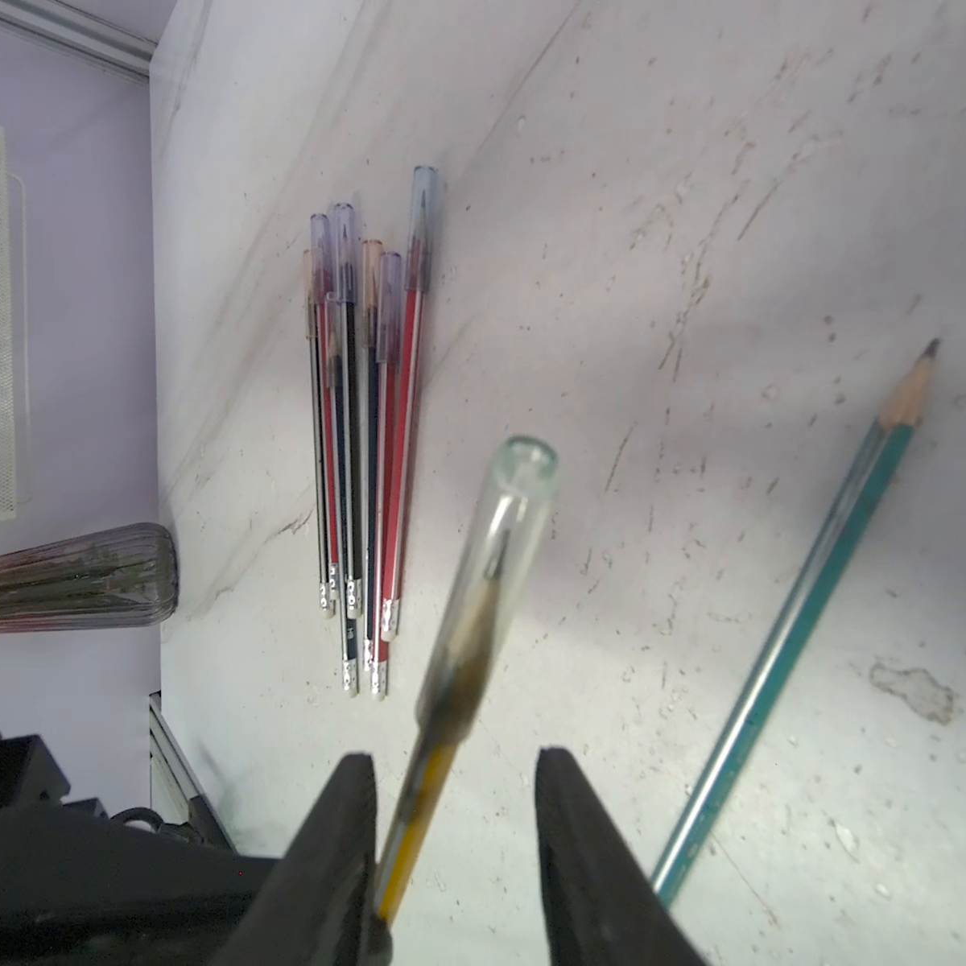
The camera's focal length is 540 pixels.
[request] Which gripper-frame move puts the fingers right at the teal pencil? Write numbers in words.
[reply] right by nine centimetres, then up by four centimetres, then forward by four centimetres
